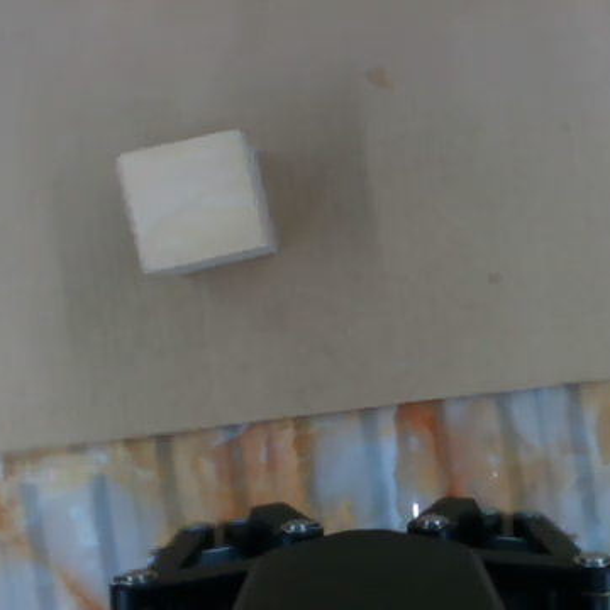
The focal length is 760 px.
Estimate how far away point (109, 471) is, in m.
0.446
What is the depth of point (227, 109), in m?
0.436
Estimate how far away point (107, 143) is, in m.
0.435
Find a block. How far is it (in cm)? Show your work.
Pixel: (192, 180)
Edge pixels: (131, 219), (262, 189)
Apparent size = sqrt((262 - 131)^2 + (219 - 189)^2) = 134 px
True size ≈ 6.6 cm
Distance from the camera = focal length * true size / apparent size = 760 * 6.6 / 134 = 37.4 cm
